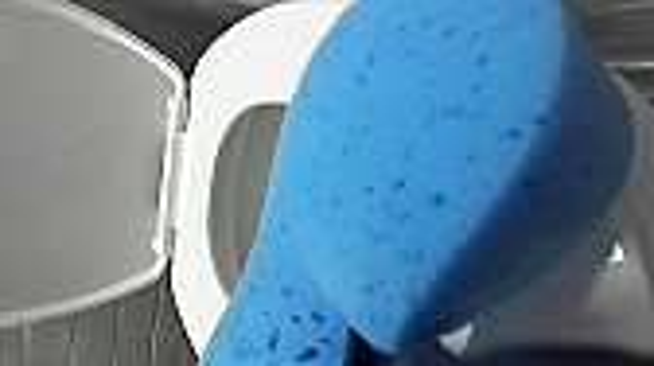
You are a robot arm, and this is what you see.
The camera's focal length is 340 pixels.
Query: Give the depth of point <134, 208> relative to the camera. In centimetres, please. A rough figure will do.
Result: 44
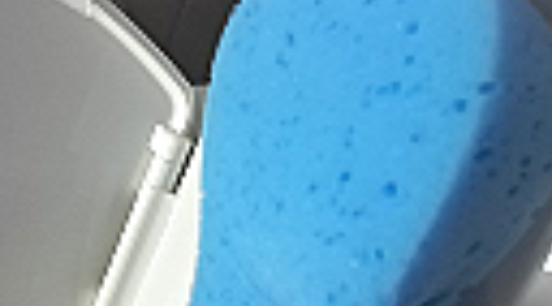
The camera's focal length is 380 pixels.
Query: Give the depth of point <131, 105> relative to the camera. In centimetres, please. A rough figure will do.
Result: 27
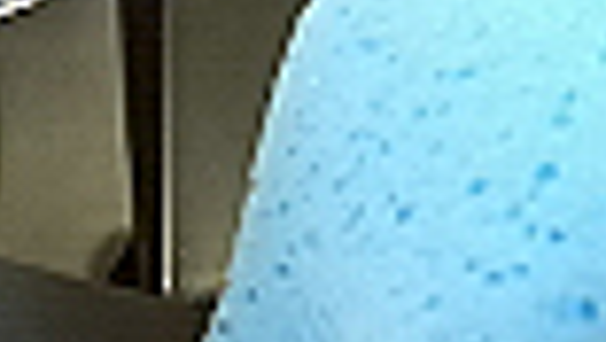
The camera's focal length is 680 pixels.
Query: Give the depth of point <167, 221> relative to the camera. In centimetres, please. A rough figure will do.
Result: 48
